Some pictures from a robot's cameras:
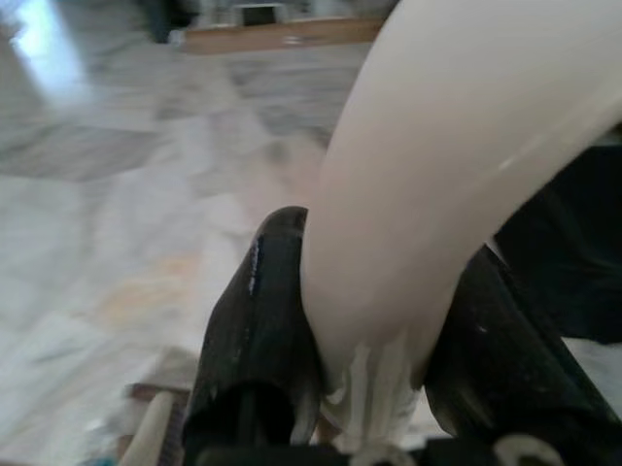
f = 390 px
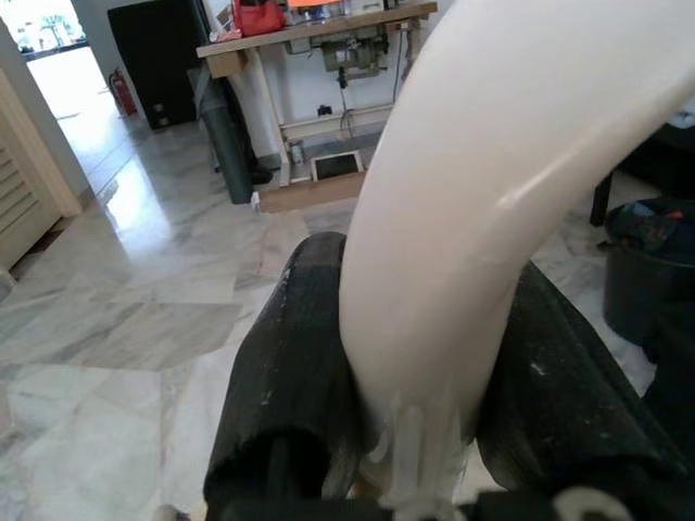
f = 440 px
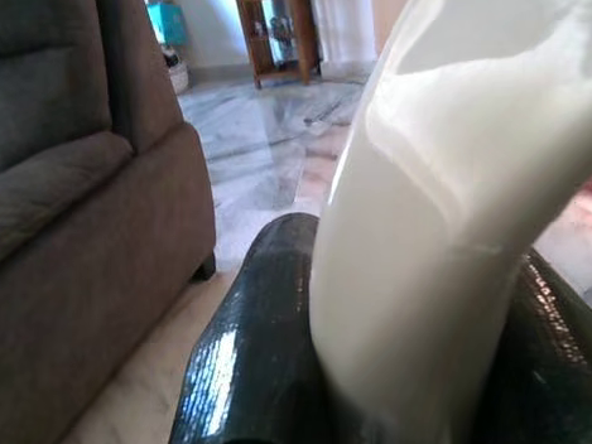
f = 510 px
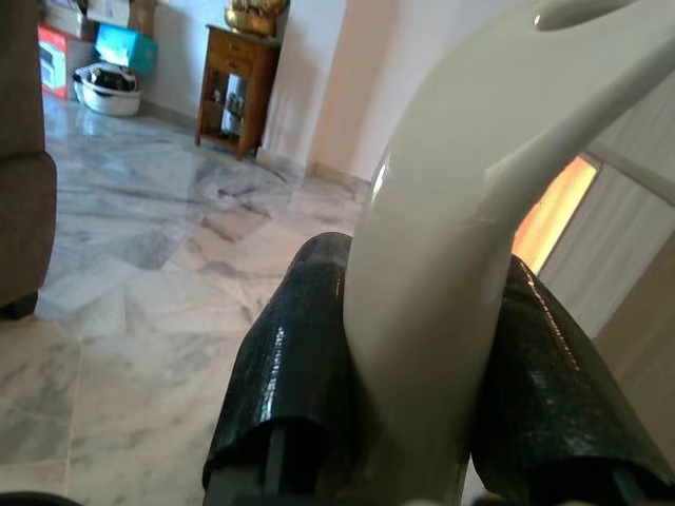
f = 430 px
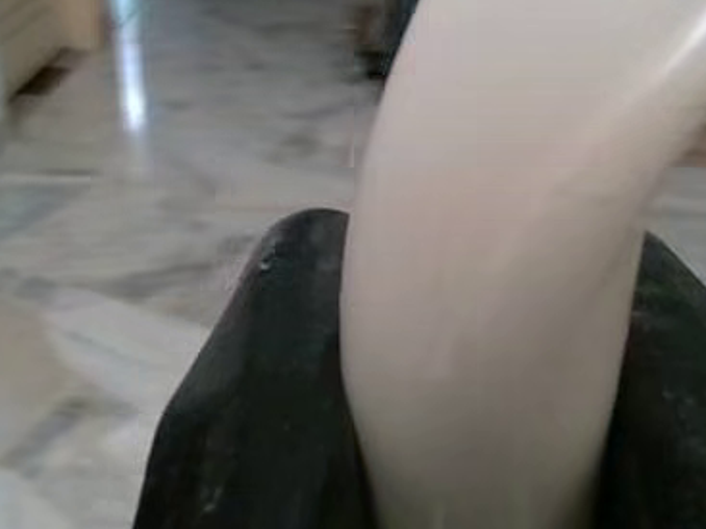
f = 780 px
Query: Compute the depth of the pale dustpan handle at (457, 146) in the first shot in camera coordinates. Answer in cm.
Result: 7.1 cm
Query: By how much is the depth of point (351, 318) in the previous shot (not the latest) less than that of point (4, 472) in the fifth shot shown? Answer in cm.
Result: 92.9 cm
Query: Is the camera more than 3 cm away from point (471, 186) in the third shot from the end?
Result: yes
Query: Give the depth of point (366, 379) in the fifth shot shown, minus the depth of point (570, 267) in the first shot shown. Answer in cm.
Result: -75.2 cm
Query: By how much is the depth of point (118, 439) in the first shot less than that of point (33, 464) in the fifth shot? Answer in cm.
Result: 26.9 cm
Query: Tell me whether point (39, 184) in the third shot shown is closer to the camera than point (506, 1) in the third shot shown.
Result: no
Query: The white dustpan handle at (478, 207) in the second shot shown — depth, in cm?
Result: 7.5 cm
